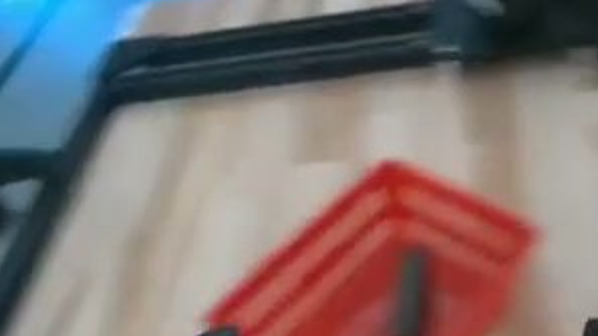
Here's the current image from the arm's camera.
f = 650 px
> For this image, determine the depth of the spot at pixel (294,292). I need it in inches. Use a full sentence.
The z-distance from the camera to the spot at pixel (294,292) is 14.7 inches.
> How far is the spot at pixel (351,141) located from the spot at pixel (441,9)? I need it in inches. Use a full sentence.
The direct distance between the spot at pixel (351,141) and the spot at pixel (441,9) works out to 6.0 inches.
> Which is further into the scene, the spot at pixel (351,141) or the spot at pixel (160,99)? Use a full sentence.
Of the spot at pixel (351,141) and the spot at pixel (160,99), the more remote from the camera is the spot at pixel (160,99).
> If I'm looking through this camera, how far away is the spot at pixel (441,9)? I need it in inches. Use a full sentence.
The camera sees the spot at pixel (441,9) at a depth of 22.3 inches.
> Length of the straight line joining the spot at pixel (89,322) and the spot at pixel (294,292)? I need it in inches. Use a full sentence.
The distance separating the spot at pixel (89,322) and the spot at pixel (294,292) is roughly 6.2 inches.
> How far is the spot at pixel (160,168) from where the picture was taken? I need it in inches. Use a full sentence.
Seen from the camera, the spot at pixel (160,168) lies at a depth of 21.6 inches.
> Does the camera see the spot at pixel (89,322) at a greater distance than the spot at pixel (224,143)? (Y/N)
N
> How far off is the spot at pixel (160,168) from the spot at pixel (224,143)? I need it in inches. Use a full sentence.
The spot at pixel (224,143) and the spot at pixel (160,168) sit about 2.2 inches from each other.
